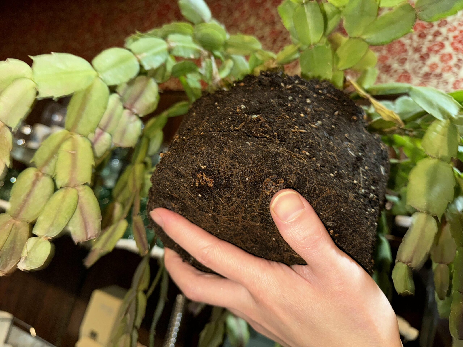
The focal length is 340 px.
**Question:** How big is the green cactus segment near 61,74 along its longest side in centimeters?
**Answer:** 3.6 cm

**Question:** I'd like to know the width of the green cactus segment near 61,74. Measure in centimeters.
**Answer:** 2.4 cm

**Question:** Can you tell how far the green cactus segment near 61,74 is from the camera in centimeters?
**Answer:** 19.1 cm

